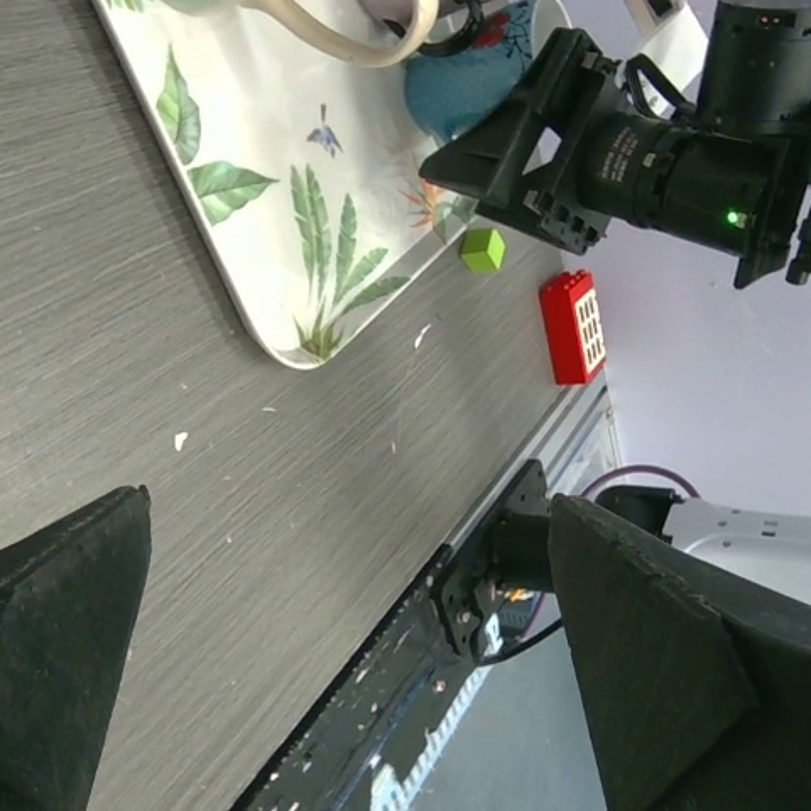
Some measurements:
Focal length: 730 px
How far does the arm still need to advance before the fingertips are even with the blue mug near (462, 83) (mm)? 393
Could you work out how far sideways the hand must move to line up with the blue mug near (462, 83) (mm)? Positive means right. +70
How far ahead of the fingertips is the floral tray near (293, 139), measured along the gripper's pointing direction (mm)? 313
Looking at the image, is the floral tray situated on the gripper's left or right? left
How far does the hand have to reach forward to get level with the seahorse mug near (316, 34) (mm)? 278
